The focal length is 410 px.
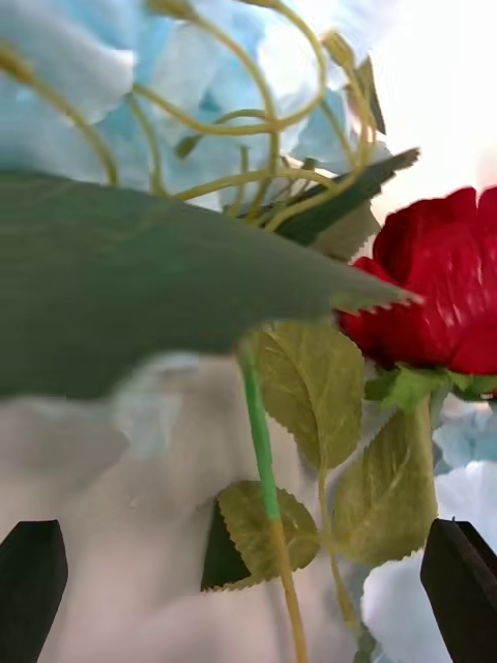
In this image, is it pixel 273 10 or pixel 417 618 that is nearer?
pixel 273 10

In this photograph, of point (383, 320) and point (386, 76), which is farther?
point (386, 76)

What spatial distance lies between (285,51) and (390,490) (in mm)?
118

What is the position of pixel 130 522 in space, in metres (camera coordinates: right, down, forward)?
(-0.033, 0.055, 0.117)

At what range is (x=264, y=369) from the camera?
0.13 meters

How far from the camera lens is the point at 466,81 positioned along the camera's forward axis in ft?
0.91

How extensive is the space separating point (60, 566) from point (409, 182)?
22.7cm

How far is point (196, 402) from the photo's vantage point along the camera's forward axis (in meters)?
0.13

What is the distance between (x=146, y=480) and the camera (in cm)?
12.1

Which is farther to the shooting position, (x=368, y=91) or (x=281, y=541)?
(x=368, y=91)

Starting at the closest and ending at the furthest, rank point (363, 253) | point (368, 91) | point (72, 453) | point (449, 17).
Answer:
1. point (72, 453)
2. point (363, 253)
3. point (368, 91)
4. point (449, 17)

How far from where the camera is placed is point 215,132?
0.08 metres

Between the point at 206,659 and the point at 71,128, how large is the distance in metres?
0.14

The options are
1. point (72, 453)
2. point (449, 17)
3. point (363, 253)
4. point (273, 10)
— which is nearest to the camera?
point (273, 10)

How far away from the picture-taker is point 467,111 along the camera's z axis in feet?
0.88

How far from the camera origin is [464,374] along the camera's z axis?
0.12 m

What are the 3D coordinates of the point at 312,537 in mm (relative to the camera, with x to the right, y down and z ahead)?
(21, 66, 130)

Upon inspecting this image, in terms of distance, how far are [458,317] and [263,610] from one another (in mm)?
110

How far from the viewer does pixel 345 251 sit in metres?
0.18

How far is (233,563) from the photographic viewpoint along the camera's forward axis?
4.67 inches

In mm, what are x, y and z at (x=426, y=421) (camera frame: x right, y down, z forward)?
(52, 26, 118)

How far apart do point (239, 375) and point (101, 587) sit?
7.4 cm
